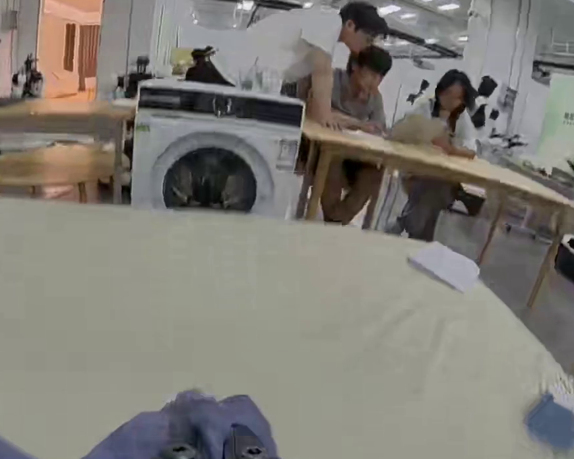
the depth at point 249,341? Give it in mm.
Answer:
Roughly 467 mm from the viewpoint.
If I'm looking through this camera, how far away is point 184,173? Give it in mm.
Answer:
It's about 1322 mm away.
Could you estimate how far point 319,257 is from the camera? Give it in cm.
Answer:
76.5 cm, roughly.
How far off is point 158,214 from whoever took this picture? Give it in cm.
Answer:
Estimated at 81.9 cm.
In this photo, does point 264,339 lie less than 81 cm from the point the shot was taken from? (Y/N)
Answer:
Y
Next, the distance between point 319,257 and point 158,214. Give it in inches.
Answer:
Straight line: 14.7 in.
